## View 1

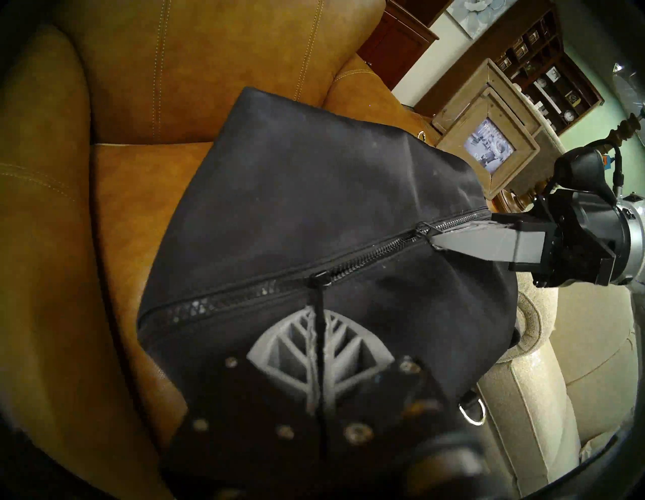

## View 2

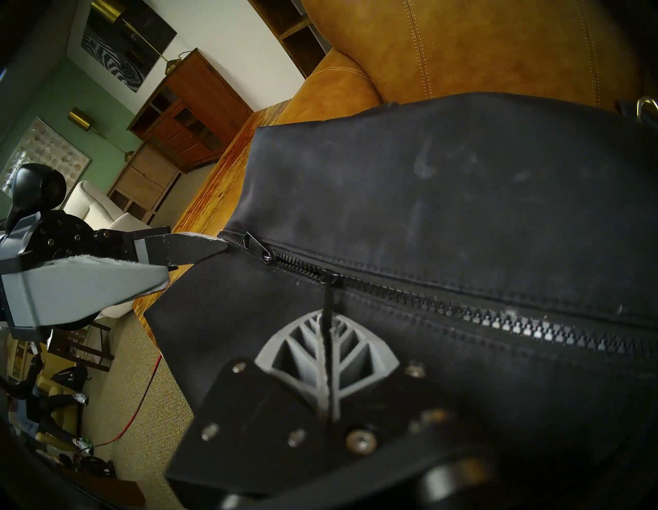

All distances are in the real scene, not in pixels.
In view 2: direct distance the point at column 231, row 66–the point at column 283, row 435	251 cm
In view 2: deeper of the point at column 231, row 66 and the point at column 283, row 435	the point at column 231, row 66
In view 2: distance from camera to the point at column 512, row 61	30 cm
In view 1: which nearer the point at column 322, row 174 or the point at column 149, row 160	the point at column 322, row 174
